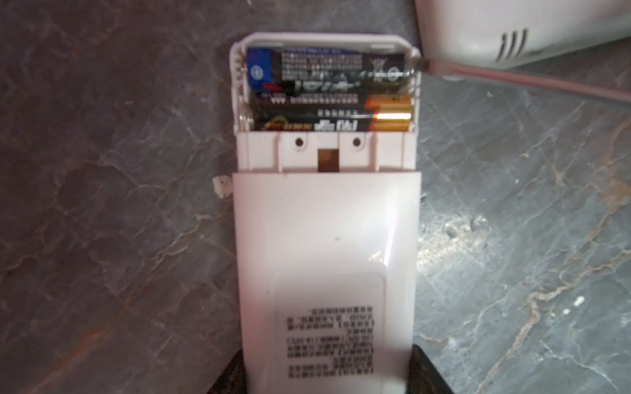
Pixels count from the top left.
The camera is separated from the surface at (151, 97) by 9 cm.
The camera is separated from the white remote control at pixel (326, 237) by 7 cm.
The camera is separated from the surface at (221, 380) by 8 cm.
